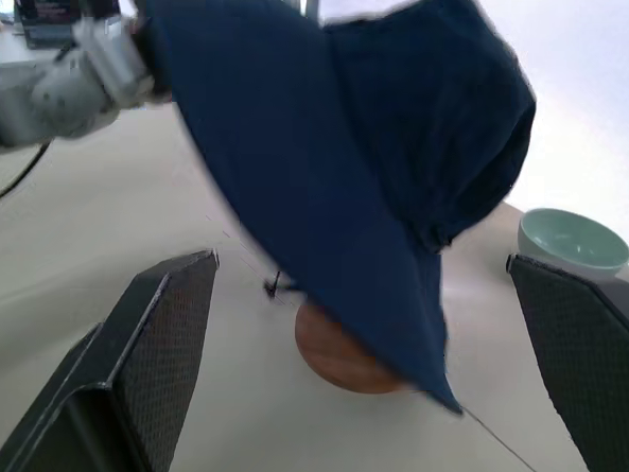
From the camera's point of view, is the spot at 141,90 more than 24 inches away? no
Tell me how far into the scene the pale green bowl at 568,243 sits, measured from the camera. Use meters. 0.557 meters from the camera.
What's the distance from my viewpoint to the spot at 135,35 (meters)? About 0.286 meters from the camera.
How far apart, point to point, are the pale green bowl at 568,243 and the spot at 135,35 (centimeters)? Somewhere around 55.6 centimeters.
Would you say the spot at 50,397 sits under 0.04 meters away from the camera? no
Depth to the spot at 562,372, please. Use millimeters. Depth: 82 millimeters.
